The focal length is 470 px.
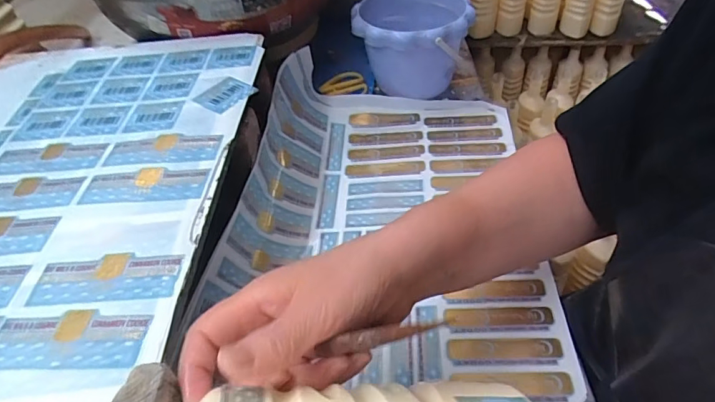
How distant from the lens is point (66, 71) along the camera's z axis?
1.709 ft

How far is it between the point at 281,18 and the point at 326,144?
0.15 meters

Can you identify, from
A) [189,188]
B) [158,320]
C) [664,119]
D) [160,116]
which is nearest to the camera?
[664,119]

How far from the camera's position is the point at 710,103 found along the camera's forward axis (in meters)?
0.22

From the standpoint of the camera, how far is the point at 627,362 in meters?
0.28

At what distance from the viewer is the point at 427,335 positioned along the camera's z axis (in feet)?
1.31

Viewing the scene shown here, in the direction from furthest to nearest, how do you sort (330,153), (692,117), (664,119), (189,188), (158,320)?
1. (330,153)
2. (189,188)
3. (158,320)
4. (664,119)
5. (692,117)

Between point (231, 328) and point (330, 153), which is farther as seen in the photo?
point (330, 153)

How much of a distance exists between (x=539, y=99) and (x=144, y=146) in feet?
3.46

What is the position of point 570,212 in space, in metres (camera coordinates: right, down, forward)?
(0.160, 0.008, 0.342)

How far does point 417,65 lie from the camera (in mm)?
594

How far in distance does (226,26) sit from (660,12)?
4.589ft

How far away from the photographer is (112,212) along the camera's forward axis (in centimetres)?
36.3

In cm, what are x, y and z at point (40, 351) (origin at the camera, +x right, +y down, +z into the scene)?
(-18.1, 8.6, 29.3)

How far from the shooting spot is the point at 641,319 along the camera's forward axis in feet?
0.89

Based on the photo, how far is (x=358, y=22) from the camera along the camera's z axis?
22.69 inches

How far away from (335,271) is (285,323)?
0.04 meters

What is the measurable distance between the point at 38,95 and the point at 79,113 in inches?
2.69

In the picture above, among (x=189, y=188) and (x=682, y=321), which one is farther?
(x=189, y=188)

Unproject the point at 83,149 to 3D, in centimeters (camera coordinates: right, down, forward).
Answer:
(-23.0, -4.5, 42.4)

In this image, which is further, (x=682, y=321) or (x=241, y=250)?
(x=241, y=250)

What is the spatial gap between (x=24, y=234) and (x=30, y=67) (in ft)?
0.90

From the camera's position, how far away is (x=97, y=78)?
19.97 inches
